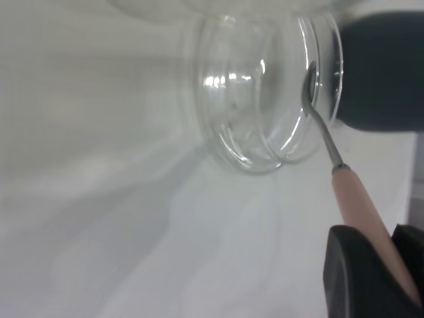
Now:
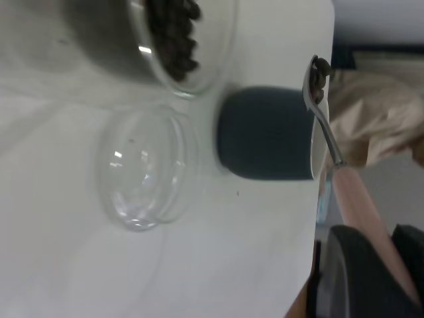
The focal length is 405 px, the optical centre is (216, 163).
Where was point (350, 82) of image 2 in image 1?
out of view
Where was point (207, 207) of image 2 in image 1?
[319, 167]
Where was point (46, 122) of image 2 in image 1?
[152, 65]
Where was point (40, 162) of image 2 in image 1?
[148, 120]
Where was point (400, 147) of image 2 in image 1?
out of view
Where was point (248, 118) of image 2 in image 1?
[374, 53]
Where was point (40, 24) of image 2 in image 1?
out of view
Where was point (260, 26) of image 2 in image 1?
out of view
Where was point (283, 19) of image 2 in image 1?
out of view
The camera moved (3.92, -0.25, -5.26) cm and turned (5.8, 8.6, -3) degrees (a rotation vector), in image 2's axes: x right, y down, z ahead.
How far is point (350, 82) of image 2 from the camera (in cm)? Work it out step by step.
In image 1: out of view, so can't triangulate
Depth ≈ 111.5 cm
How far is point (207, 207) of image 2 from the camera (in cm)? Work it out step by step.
In image 1: (319, 167)
Lens distortion: small
With the camera's turn undone = (319, 167) rotated by (-5.8, -8.6, 3) degrees = (255, 211)
Disparity in x = 255 - 207 = 48 px
Pixels from centre = 255 - 216 = 39 px
Depth = (focal length * move right - pixels from centre * move ahead) / disparity = (405 * 3.92 - 39 * (-5.26)) / 48 = (1587.6 - (-205.14)) / 48 = 1792.74 / 48 = 37.3 cm
